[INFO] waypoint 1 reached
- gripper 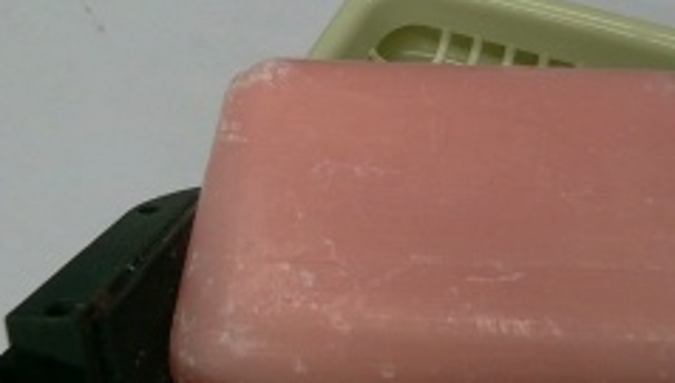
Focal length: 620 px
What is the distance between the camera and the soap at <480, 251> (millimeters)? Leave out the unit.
70
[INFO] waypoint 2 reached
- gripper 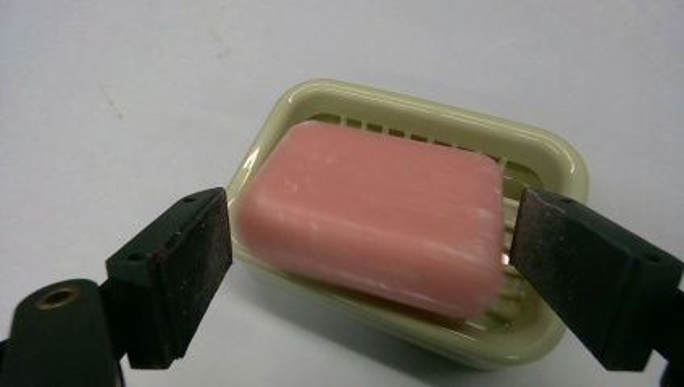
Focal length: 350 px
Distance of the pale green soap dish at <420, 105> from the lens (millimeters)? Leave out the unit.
141
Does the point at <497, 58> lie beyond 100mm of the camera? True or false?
true
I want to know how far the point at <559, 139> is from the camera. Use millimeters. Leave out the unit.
126
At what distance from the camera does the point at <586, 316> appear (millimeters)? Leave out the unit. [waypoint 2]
72
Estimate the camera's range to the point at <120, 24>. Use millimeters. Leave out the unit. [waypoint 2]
241
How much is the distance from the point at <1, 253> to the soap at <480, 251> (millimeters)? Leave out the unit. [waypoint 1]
179
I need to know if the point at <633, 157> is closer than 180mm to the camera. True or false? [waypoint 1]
true
